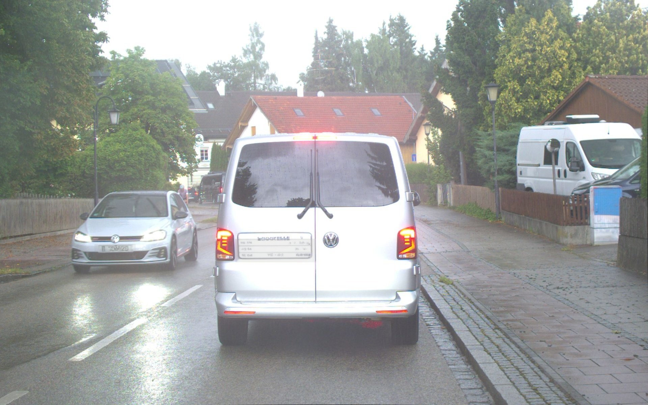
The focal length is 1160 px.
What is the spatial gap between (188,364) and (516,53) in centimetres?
3155

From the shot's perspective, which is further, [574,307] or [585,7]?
[585,7]

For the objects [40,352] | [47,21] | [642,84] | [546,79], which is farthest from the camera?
[546,79]

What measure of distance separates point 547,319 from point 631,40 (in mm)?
27932

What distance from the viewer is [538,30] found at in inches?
1508

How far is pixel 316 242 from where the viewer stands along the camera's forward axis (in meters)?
9.74

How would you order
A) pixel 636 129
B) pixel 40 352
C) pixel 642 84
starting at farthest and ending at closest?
pixel 642 84
pixel 636 129
pixel 40 352

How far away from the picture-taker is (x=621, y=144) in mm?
30023

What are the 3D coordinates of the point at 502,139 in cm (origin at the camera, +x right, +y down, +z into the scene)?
(628, -205, 4029)

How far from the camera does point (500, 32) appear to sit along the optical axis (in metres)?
41.6

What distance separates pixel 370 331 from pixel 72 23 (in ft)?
71.4

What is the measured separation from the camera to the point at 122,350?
10.7m

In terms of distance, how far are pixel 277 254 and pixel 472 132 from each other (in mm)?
33874

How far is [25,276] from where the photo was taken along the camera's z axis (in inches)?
758

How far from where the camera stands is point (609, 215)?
2377 cm

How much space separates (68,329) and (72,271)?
8914 millimetres

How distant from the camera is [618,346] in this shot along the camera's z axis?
9.85 metres

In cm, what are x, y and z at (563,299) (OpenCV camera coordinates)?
(285, 118, 1361)

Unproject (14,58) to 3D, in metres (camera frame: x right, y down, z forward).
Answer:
(-6.82, -3.09, 25.63)

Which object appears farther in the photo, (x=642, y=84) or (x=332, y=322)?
(x=642, y=84)

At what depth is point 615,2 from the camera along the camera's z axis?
128 feet

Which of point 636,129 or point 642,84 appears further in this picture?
point 642,84

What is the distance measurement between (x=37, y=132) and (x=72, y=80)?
2148 millimetres
